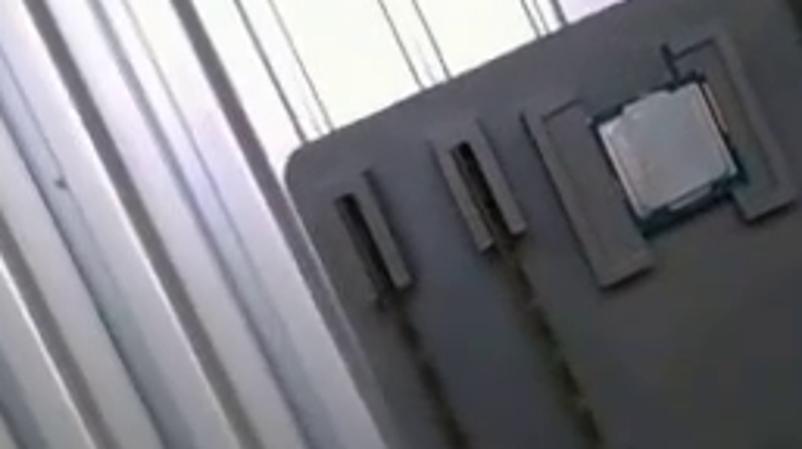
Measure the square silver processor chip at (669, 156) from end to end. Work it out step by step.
Physical span ≈ 3.5 cm
Endpoints: (646, 98), (691, 208)
Apparent span = sqrt((691 - 646)^2 + (208 - 98)^2) = 119 px
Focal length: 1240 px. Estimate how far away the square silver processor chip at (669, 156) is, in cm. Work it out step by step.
Depth = focal length * physical span / apparent span = 1240 * 3.5 / 119 = 36.5 cm
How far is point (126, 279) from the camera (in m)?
0.37
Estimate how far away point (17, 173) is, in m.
0.37
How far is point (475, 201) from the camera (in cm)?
34.7
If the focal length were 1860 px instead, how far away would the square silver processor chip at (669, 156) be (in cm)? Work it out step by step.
Depth = focal length * physical span / apparent span = 1860 * 3.5 / 119 = 54.7 cm
